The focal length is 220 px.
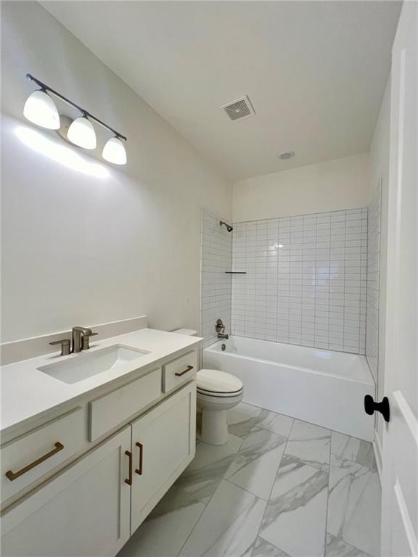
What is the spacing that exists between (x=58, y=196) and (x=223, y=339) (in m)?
2.19

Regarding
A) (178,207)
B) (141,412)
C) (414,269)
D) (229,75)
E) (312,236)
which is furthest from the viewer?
(312,236)

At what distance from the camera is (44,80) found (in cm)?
109

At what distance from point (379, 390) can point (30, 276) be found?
230 centimetres

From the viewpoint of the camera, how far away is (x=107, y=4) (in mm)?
1084

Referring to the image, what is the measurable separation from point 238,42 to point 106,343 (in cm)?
185

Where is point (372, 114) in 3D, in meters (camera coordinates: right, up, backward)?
(1.29, 1.29, -1.76)

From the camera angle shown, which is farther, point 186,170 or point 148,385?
point 186,170

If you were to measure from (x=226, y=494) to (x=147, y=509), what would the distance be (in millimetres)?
518

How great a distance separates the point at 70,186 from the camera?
3.94 ft

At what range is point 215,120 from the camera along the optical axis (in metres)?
1.85

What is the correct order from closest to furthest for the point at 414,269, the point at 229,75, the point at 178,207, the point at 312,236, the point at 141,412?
1. the point at 414,269
2. the point at 141,412
3. the point at 229,75
4. the point at 178,207
5. the point at 312,236

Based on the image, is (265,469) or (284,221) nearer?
(265,469)

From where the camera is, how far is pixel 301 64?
1351 millimetres

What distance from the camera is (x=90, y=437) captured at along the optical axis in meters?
0.78

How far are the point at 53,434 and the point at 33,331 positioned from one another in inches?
22.1

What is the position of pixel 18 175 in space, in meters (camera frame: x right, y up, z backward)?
(-0.85, 0.46, -1.00)

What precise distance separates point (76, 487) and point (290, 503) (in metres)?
1.19

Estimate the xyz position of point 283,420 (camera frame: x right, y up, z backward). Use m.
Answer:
(0.67, -1.28, -2.02)

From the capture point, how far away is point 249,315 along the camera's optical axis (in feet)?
9.71

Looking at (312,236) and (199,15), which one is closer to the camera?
(199,15)

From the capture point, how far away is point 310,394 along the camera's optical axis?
6.48ft

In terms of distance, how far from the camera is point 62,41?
116cm
